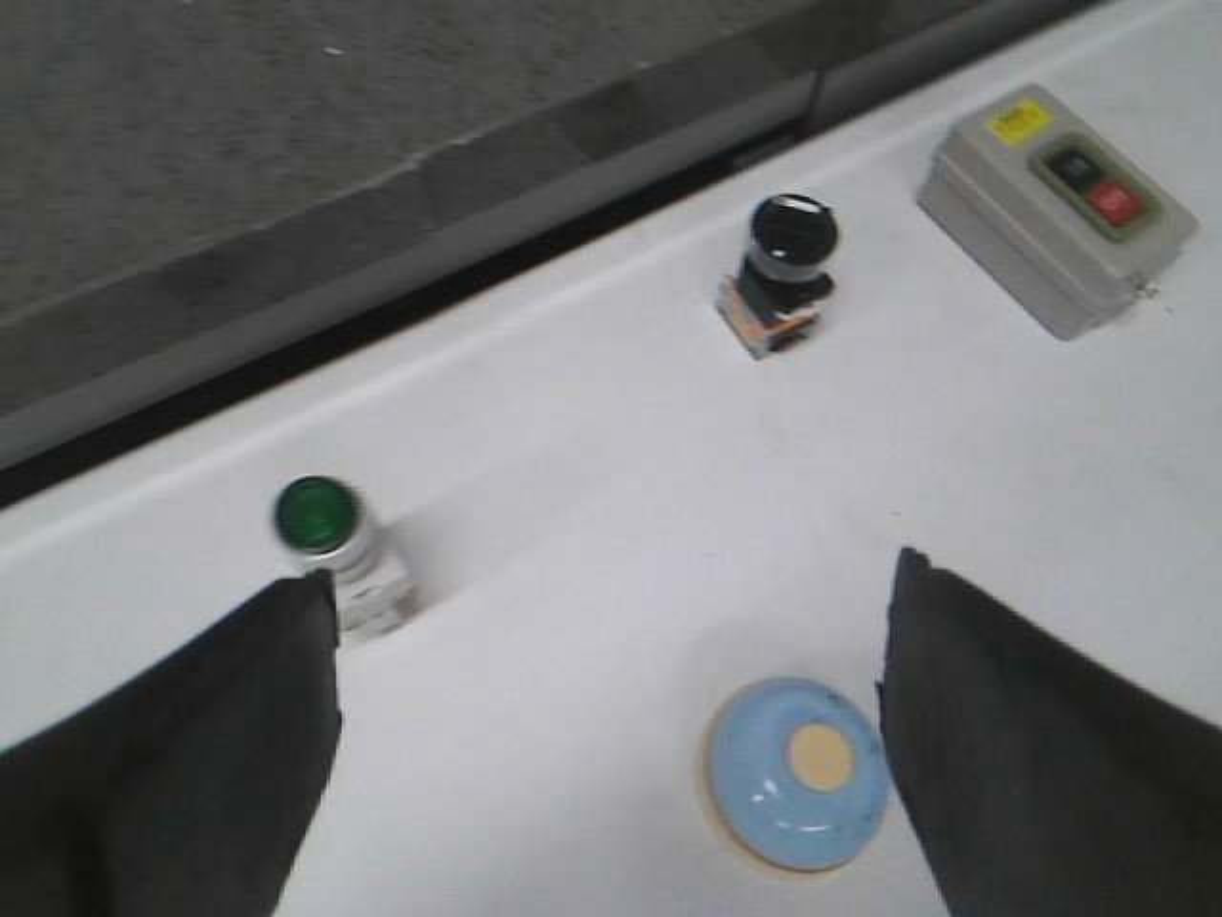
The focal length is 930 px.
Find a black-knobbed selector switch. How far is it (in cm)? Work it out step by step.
Location: (795, 234)
Opposite edges: (782, 321), (793, 193)
Size in pixels = sqrt((793 - 782)^2 + (321 - 193)^2) = 128 px
True size ≈ 5.0 cm
Distance from the camera = focal length * true size / size in pixels = 930 * 5.0 / 128 = 36.3 cm
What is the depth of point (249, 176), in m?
0.307
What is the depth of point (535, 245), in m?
0.427
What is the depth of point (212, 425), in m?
0.365
